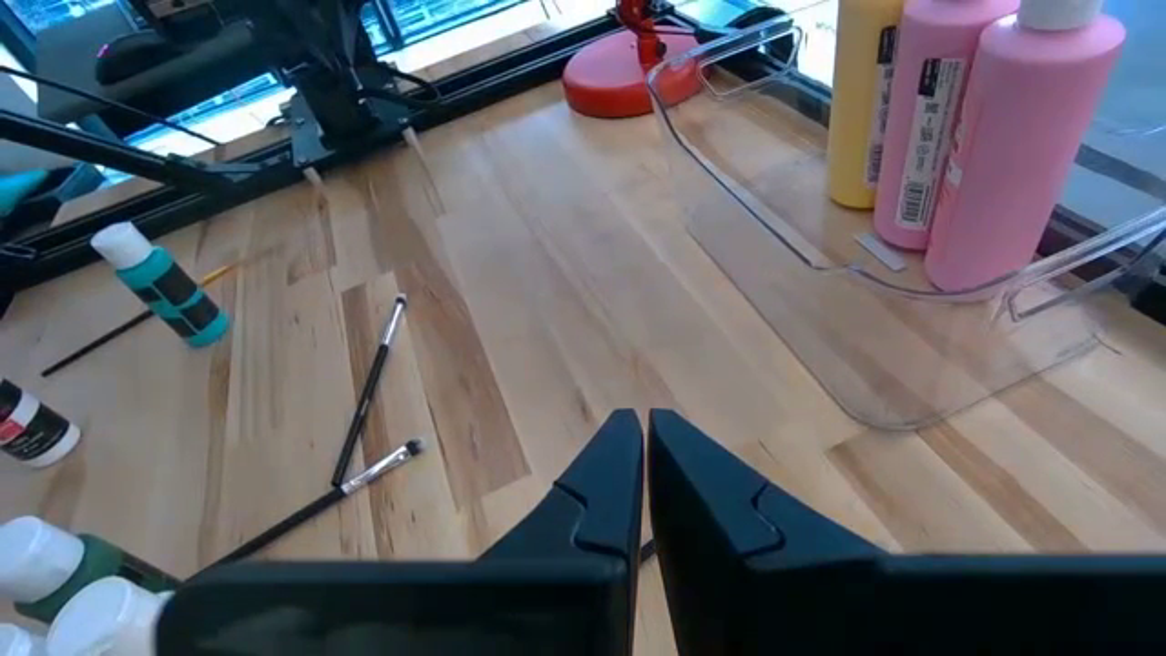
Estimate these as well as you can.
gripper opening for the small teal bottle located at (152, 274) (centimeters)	3
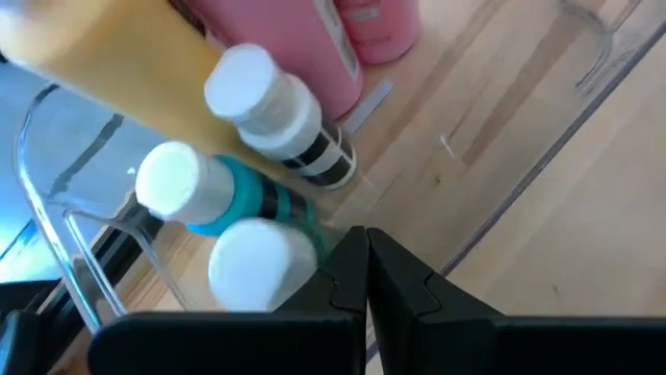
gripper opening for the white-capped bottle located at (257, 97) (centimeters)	3
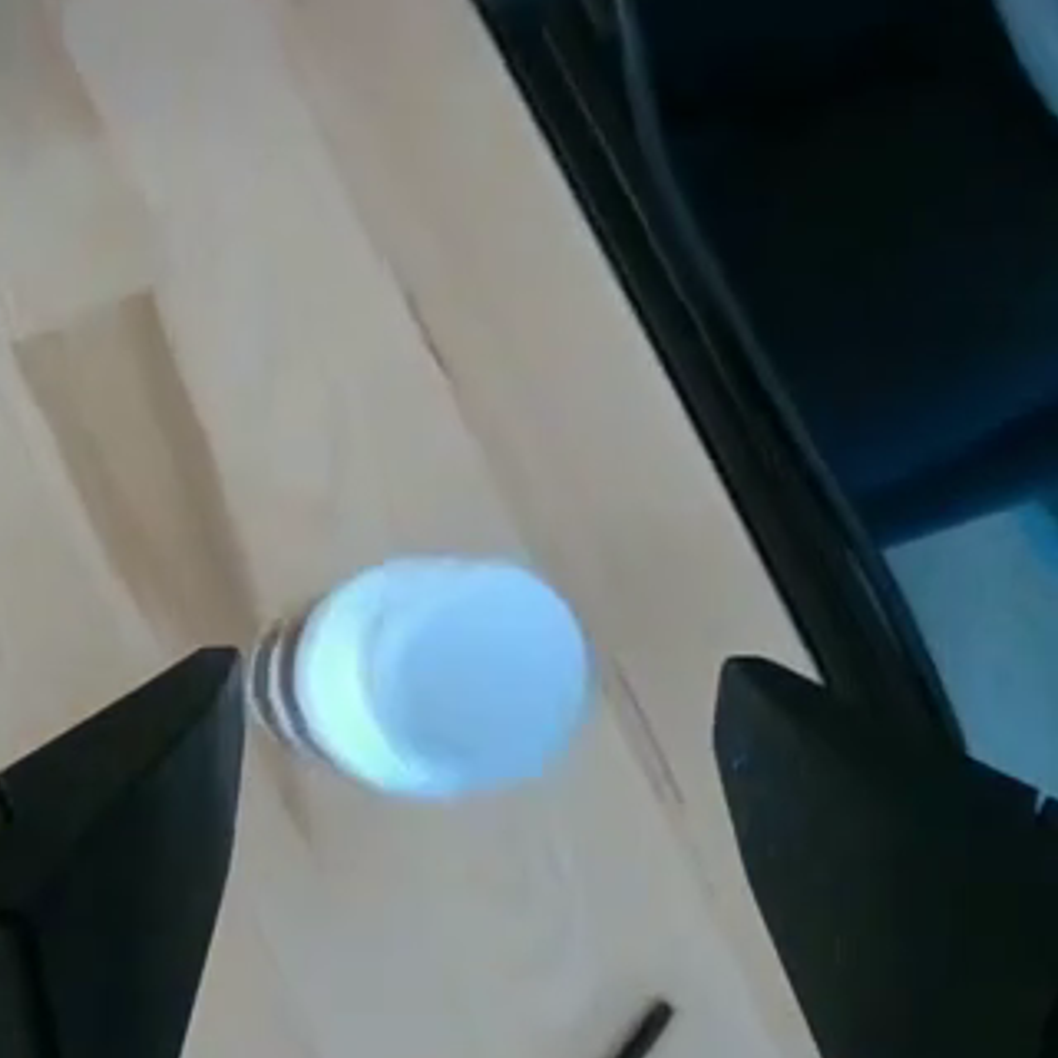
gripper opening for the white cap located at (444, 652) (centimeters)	3
